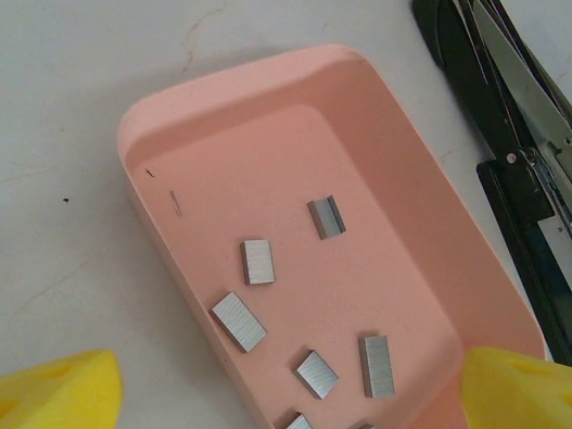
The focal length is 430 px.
Q: How far away from the viewer does the point at (501,51) sit? Give it in mm. Digits only.
A: 290
Q: How far away from the viewer does the long black stapler located at (528,201) sit? Give it in mm. Digits only.
A: 258
Q: How far away from the viewer does the white marbled tabletop located at (34,71) sit? Give it in mm. Digits only.
A: 183
